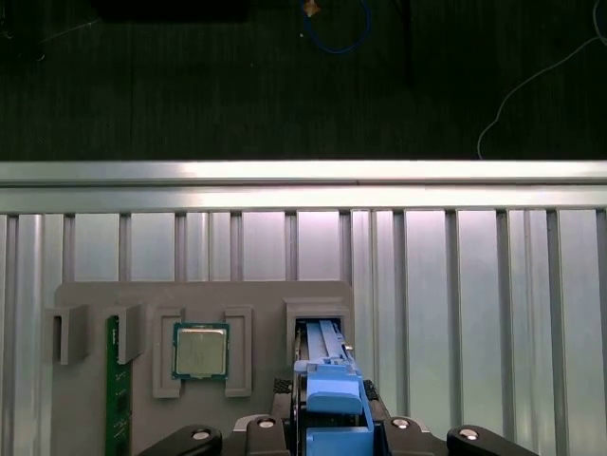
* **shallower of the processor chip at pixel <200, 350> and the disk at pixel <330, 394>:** The disk
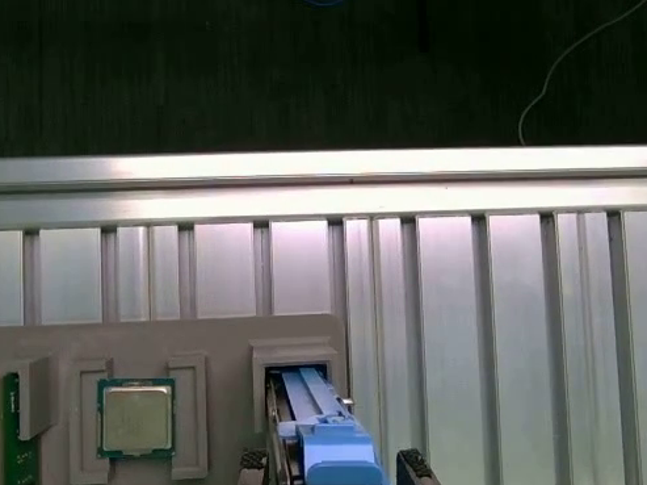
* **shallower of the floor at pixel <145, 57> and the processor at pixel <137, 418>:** The processor
